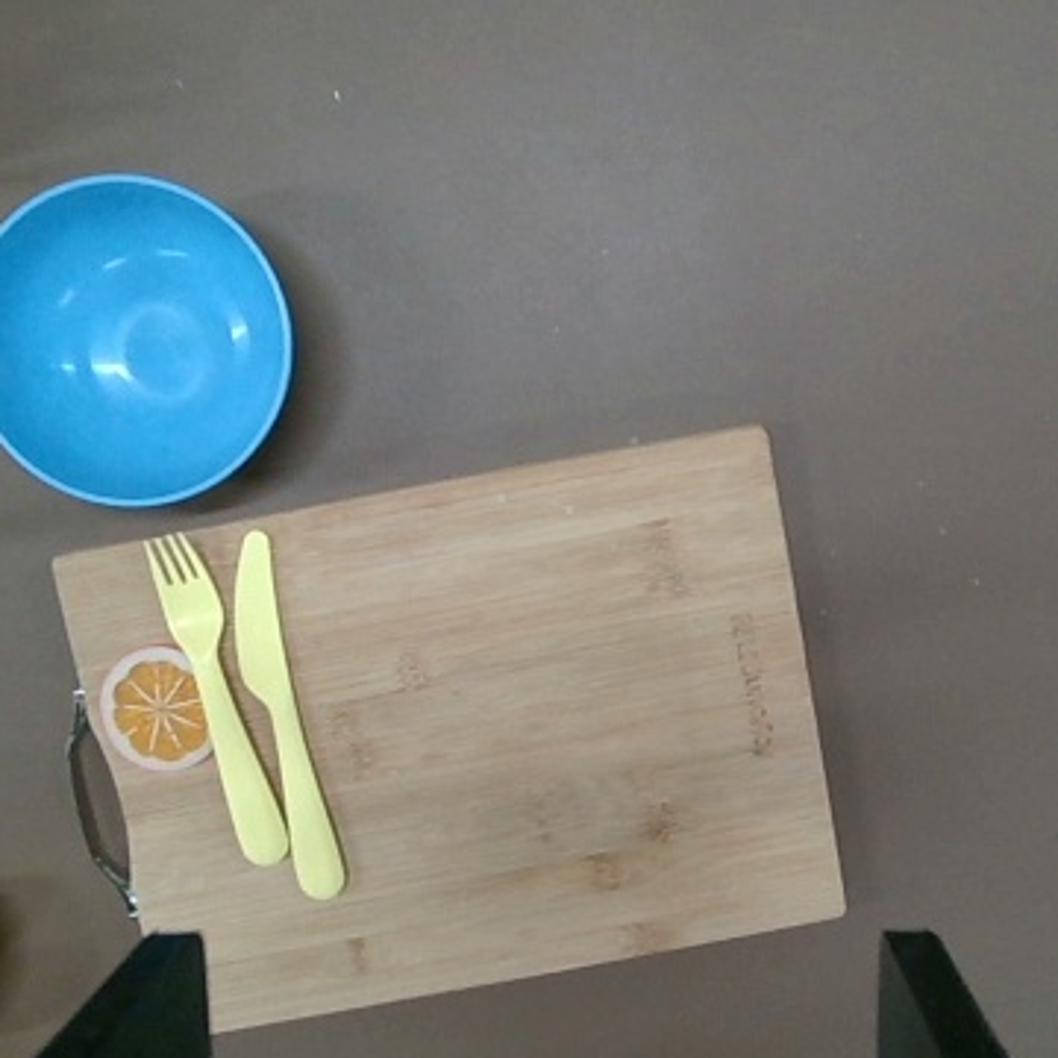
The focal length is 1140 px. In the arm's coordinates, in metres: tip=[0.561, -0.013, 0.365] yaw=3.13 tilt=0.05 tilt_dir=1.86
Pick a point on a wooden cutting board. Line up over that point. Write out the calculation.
Wooden cutting board: at (553, 683)
Going straight down, the gripper lands at: (583, 556)
Error right in the image ≈ -0.014 m
Error up in the image ≈ -0.058 m
Image right, in the arm's axes = (cos(yaw), sin(yaw)) = (cos(3.13), sin(3.13)) = (-1.000, 0.012)
Image up, in the arm's axes = (-sin(yaw), cos(yaw)) = (-0.012, -1.000)
Move = error right × image right + error up × image up = -0.014 × (-1.000, 0.012) + (-0.058) × (-0.012, -1.000) = (0.015, 0.058) m
New position = tip + move = (0.561, -0.013) + (0.015, 0.058) = (0.576, 0.045) m
Distance to move = √(0.015² + 0.058²) = 0.060 m
Lined up before moving (within 0.02 m)? 0.060 ≥ 0.02, so no
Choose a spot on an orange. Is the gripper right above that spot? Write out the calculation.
Orange: at (154, 721)
Going straight down, the gripper lands at: (583, 556)
Error right in the image ≈ -0.197 m
Error up in the image ≈ -0.070 m
Image right, in the arm's axes = (cos(yaw), sin(yaw)) = (cos(3.13), sin(3.13)) = (-1.000, 0.012)
Image up, in the arm's axes = (-sin(yaw), cos(yaw)) = (-0.012, -1.000)
Move = error right × image right + error up × image up = -0.197 × (-1.000, 0.012) + (-0.070) × (-0.012, -1.000) = (0.198, 0.068) m
New position = tip + move = (0.561, -0.013) + (0.198, 0.068) = (0.759, 0.055) m
Distance to move = √(0.198² + 0.068²) = 0.209 m
Lined up (within 0.02 m)? 0.209 ≥ 0.02, so no
